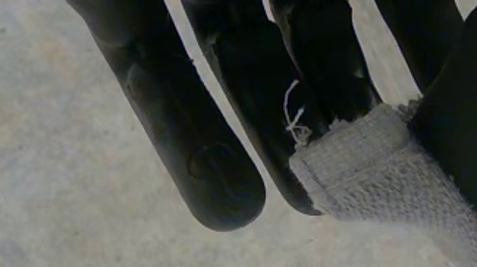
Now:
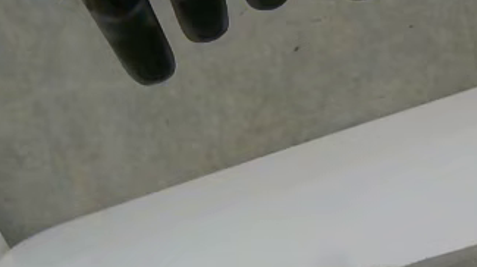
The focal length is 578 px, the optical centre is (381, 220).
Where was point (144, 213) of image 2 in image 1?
out of view
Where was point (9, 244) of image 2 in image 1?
out of view
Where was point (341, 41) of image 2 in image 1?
[335, 252]
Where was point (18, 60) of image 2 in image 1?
out of view
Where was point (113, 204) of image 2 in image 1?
out of view
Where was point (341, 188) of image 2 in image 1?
out of view
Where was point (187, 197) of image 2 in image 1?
out of view
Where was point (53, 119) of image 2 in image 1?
out of view
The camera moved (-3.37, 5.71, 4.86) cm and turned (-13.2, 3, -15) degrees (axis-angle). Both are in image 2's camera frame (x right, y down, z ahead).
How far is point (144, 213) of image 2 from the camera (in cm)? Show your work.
Match in image 1: out of view, so can't triangulate
Depth by eye ≈ 57.2 cm
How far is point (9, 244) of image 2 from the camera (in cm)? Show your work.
Match in image 1: out of view, so can't triangulate
Depth by eye ≈ 60.3 cm
